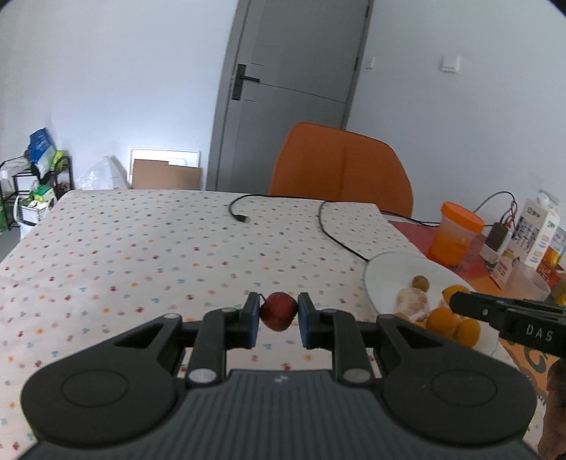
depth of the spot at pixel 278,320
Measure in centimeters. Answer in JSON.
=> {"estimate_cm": 12.9}
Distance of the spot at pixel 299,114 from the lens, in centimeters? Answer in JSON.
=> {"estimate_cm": 159.1}
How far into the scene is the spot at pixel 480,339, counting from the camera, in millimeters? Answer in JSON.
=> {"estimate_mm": 243}
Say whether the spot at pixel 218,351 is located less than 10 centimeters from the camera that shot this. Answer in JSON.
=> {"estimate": true}
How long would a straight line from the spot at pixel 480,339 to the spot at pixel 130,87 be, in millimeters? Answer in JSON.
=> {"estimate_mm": 1853}
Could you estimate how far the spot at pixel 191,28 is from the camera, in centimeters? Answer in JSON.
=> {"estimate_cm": 114.3}
